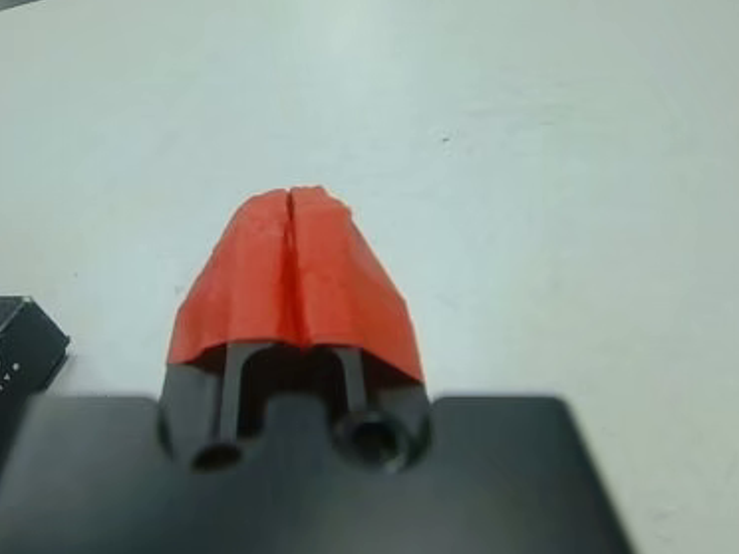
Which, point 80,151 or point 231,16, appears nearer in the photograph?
point 80,151

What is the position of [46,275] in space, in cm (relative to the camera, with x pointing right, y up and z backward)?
(-14.7, 0.1, -25.4)

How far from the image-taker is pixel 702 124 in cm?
21.7

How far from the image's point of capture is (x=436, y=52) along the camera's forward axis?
12.44 inches

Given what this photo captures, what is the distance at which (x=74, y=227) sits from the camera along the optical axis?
0.279 m

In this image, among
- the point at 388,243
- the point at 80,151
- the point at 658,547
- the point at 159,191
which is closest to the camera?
the point at 658,547

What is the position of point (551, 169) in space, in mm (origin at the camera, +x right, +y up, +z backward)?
(63, 38, -219)

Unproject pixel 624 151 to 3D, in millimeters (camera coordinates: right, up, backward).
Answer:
(87, 43, -217)

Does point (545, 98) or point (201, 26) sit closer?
point (545, 98)

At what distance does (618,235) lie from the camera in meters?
0.188

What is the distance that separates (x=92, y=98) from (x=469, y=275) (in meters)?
0.347

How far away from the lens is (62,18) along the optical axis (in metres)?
0.630

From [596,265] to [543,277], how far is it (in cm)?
1.5

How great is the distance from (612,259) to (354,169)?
111 mm

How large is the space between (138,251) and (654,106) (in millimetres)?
212

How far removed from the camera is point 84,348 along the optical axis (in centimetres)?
21.0

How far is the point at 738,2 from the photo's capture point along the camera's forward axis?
0.271m

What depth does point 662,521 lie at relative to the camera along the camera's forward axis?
0.420 ft

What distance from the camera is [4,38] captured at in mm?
626

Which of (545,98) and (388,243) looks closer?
(388,243)

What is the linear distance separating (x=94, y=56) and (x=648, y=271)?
1.578 ft

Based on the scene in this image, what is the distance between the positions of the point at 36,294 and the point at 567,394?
21.4 centimetres

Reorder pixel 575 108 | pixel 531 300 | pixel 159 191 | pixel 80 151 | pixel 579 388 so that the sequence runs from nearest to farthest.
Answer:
pixel 579 388 < pixel 531 300 < pixel 575 108 < pixel 159 191 < pixel 80 151
